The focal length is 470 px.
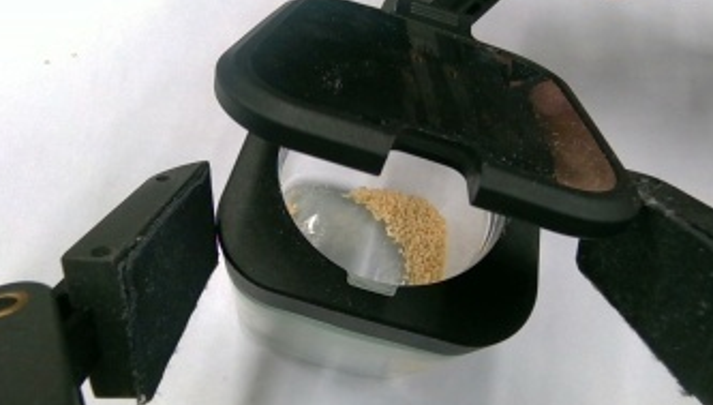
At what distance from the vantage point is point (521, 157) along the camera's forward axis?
0.075 metres

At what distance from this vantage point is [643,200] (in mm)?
83

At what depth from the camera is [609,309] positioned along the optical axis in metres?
0.199

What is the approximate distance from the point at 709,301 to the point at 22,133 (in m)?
0.226

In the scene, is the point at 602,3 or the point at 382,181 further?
the point at 602,3

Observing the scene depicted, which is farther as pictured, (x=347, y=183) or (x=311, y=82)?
(x=347, y=183)

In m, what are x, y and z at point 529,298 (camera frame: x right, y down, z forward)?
(0.038, 0.021, 0.104)

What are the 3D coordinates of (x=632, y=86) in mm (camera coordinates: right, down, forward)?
(154, -65, 257)

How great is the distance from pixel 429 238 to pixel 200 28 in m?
0.150

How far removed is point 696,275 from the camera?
0.073m

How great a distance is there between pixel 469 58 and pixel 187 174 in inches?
2.53

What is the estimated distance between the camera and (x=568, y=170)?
0.076 metres

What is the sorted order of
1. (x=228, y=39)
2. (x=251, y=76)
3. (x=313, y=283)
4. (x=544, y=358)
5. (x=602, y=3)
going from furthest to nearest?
(x=602, y=3)
(x=228, y=39)
(x=544, y=358)
(x=313, y=283)
(x=251, y=76)

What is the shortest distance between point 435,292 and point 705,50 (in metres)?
0.289

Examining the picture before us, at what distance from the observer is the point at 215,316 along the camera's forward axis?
170 millimetres

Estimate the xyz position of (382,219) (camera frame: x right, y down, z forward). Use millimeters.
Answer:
(11, 7, 196)

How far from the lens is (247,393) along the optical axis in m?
0.162

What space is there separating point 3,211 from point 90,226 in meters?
0.032

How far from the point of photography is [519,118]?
0.085 meters

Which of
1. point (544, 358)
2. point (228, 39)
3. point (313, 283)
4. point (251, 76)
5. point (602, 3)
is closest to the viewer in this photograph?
point (251, 76)

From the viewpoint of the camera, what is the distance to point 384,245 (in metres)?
0.192

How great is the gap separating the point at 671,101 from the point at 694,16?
84 mm

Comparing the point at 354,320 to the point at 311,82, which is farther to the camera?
the point at 354,320
